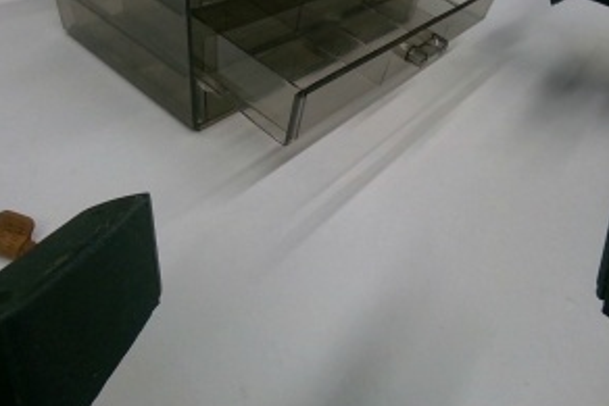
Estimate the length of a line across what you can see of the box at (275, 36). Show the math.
Real size ~ 25.1 cm
Endpoints: (74, 36), (455, 36)
Size in pixels = 455 - 74 = 381 px
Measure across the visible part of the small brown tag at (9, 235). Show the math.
Real size ~ 1.7 cm
Endpoints: (3, 254), (17, 213)
Size in pixels = sqrt((17 - 3)**2 + (254 - 213)**2) = 43 px
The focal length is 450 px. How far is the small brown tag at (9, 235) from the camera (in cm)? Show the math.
Distance from the camera = focal length * real size / size in pixels = 450 * 1.7 / 43 = 17.8 cm
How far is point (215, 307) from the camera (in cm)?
19.1
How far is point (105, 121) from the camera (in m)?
0.25
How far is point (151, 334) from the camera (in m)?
0.18
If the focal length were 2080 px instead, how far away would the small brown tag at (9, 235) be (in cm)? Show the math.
Distance from the camera = focal length * real size / size in pixels = 2080 * 1.7 / 43 = 82.2 cm
